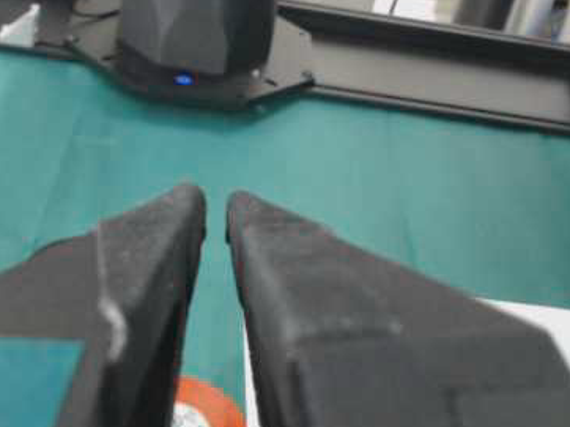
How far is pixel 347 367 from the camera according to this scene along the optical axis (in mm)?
85

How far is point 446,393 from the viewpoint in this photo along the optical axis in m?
0.081

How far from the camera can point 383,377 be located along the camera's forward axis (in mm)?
83

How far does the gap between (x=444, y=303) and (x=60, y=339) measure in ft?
0.120

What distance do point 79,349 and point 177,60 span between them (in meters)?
0.735

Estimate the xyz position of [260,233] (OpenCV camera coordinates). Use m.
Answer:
(-0.003, 0.003, 0.127)

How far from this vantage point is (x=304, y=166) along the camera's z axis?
756 millimetres

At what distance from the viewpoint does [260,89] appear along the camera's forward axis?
0.815m

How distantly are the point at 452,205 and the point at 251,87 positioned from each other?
7.38 inches

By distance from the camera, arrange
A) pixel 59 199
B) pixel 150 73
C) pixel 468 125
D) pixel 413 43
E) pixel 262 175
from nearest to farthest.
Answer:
pixel 59 199 → pixel 262 175 → pixel 150 73 → pixel 468 125 → pixel 413 43

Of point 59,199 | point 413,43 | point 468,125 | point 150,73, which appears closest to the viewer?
point 59,199

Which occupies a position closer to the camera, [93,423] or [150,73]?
[93,423]

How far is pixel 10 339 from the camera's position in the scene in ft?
0.289

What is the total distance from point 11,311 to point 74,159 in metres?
0.619

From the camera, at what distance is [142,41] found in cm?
81.3

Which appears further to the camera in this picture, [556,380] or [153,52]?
[153,52]

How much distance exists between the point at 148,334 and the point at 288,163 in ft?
2.118

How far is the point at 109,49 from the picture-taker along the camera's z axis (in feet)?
2.686

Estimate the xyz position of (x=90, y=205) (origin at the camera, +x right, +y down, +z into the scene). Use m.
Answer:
(-0.126, -0.005, 0.659)

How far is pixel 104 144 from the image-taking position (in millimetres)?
726

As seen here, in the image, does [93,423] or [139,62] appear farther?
[139,62]

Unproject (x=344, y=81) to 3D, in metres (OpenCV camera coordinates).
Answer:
(0.051, -0.115, 0.890)

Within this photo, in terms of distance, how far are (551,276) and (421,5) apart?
2.686 ft
